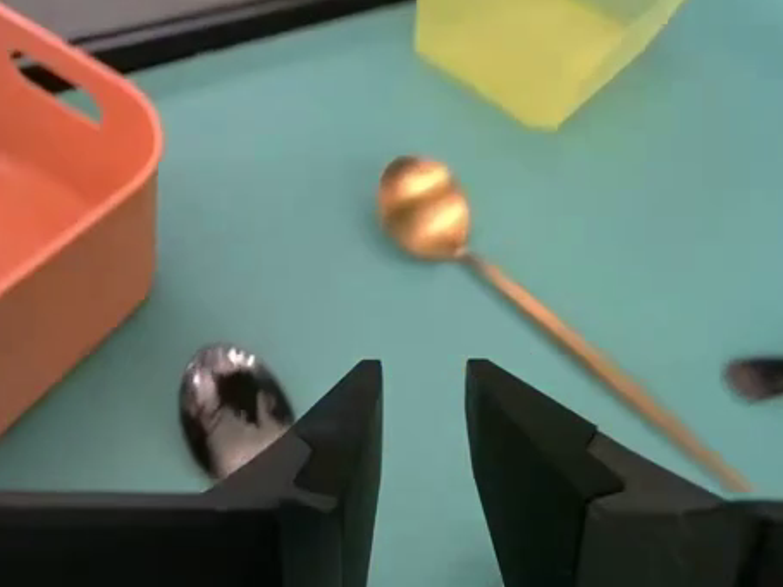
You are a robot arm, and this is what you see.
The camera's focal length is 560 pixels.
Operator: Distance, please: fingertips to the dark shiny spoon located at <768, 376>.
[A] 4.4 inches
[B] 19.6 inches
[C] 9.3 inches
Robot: [C]
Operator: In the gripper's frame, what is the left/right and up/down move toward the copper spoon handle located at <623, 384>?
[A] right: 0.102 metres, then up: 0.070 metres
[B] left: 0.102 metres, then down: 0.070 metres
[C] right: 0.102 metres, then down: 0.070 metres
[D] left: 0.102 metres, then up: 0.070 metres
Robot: [C]
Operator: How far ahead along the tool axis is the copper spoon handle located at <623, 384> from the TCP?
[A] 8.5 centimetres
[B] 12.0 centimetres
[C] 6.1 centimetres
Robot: [B]
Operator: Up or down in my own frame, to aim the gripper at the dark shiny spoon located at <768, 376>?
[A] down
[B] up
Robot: [A]
